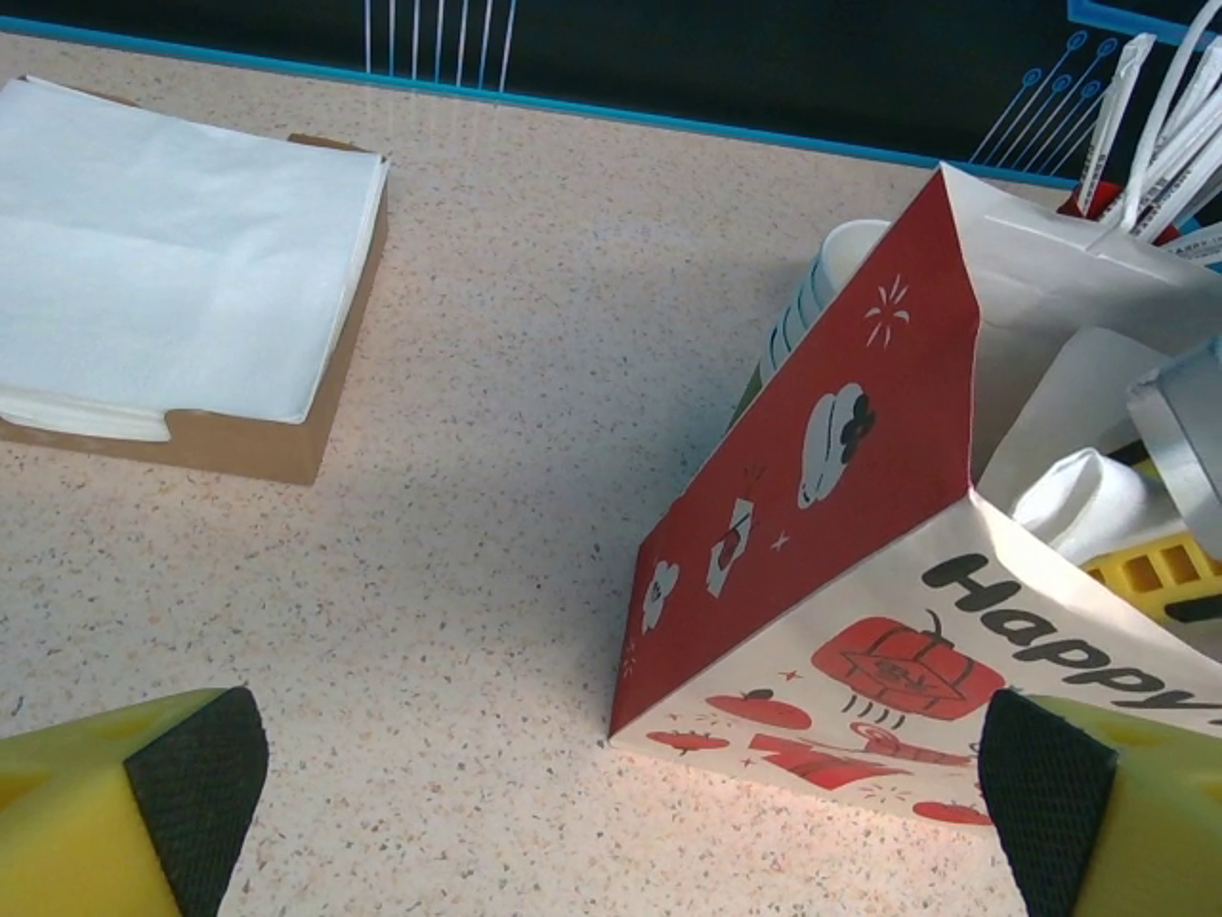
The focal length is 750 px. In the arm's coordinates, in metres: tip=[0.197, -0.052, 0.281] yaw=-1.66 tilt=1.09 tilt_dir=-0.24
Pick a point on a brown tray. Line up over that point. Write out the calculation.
Brown tray: at (256, 446)
Spot straight below the gripper: (446, 887)
Gap right in the picture ≈ -0.119 m
Gap up in the picture ≈ 0.183 m
Picture right, in the arm's axes = (cos(yaw), sin(yaw)) = (cos(-1.66), sin(-1.66)) = (-0.089, -0.996)
Picture up, in the arm's axes = (-sin(yaw), cos(yaw)) = (0.996, -0.089)
Move = gap right * picture right + gap up * picture up = -0.119 * (-0.089, -0.996) + 0.183 * (0.996, -0.089) = (0.193, 0.102) m
Target = tip + move = (0.197, -0.052) + (0.193, 0.102) = (0.390, 0.050) m
Distance to move = sqrt(0.193^2 + 0.102^2) = 0.218 m
Lined up before moving (within 0.02 m)? 0.218 >= 0.02, so no
